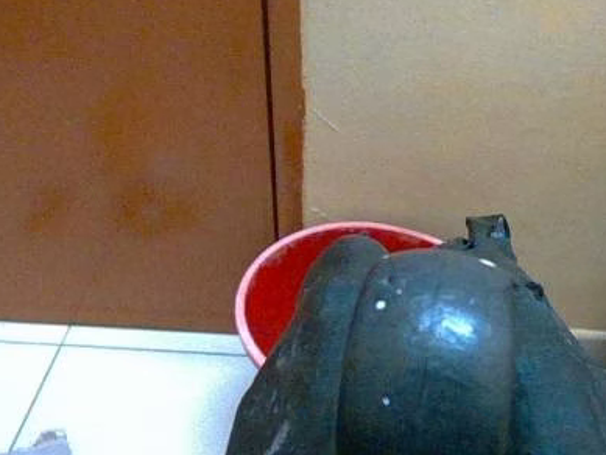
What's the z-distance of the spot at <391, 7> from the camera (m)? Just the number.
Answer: 0.63
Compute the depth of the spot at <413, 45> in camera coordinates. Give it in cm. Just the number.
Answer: 65
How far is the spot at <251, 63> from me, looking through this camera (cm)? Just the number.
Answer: 69
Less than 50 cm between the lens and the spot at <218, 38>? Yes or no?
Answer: No.
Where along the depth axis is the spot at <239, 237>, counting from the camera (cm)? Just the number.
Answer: 85
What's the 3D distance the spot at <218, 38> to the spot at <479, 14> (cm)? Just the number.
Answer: 27
